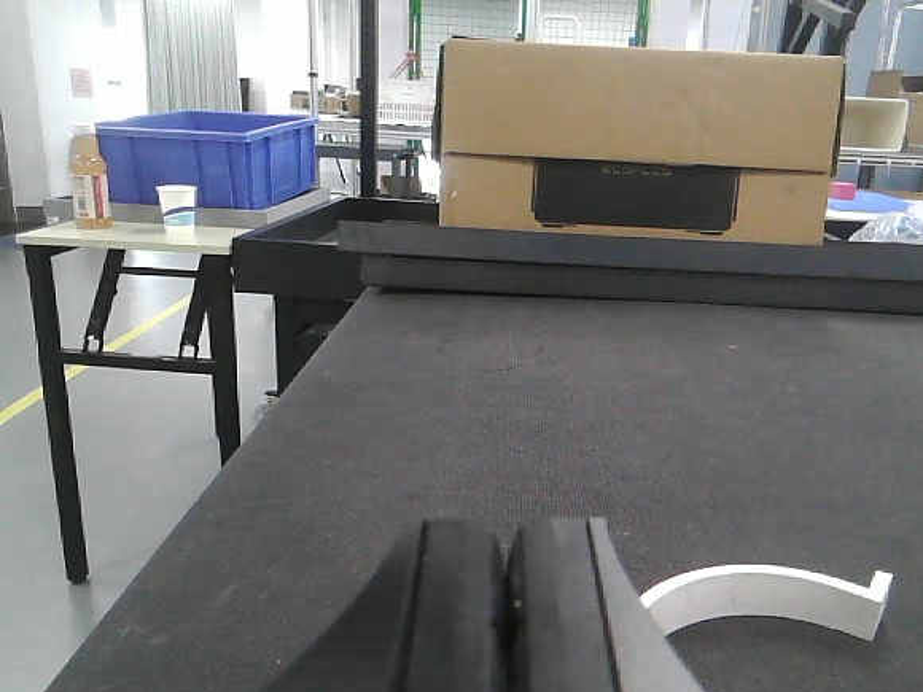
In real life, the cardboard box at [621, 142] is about 0.46 meters long.
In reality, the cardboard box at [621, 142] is 0.21 meters wide.
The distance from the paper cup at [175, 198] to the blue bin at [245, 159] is 0.15 meters.
